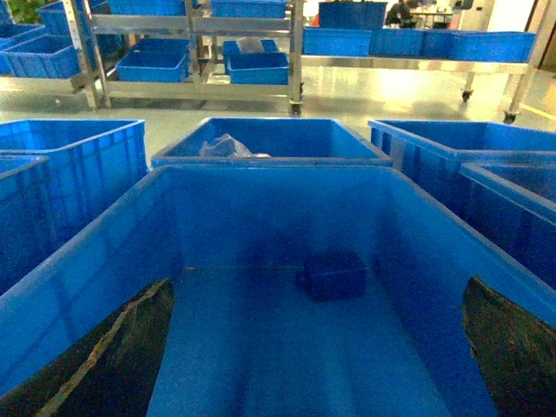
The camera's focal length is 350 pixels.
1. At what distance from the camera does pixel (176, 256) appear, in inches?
19.3 in from the camera.
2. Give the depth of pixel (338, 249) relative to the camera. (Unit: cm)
The depth is 51.6 cm.
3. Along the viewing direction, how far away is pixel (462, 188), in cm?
I'd say 49.7 cm.
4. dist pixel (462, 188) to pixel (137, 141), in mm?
Close to 735 mm.
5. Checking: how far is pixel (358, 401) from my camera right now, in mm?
That's 326 mm.
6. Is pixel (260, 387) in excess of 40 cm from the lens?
no
